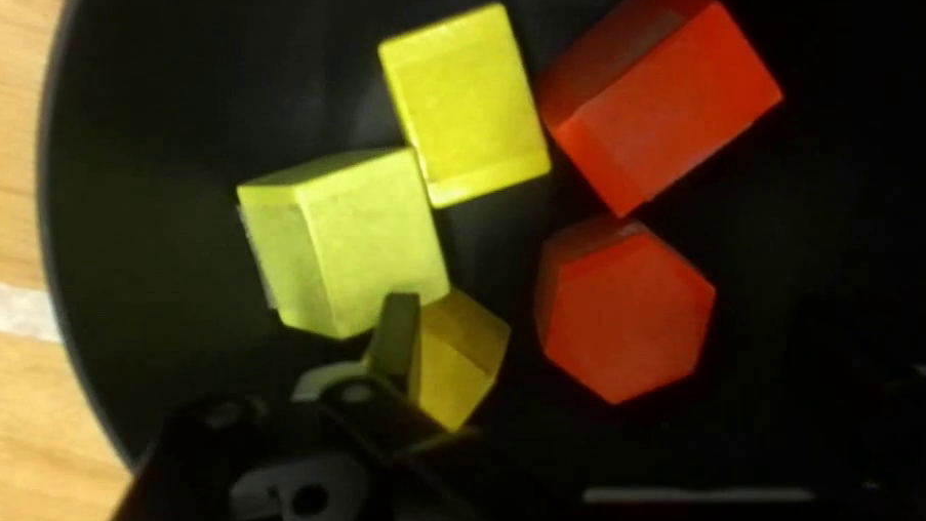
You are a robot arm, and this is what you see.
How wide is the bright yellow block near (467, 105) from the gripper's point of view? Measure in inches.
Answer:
Just about 1.1 in.
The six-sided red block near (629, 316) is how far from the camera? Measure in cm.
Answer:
Its depth is about 16.7 cm.
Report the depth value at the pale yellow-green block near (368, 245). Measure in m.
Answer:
The depth is 0.161 m.
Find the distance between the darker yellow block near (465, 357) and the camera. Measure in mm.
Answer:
Roughly 168 mm from the viewpoint.
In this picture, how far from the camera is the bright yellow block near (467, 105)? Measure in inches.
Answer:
I'd say 6.3 in.
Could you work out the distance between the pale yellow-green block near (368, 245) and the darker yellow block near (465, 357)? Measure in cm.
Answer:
It's about 3.3 cm.
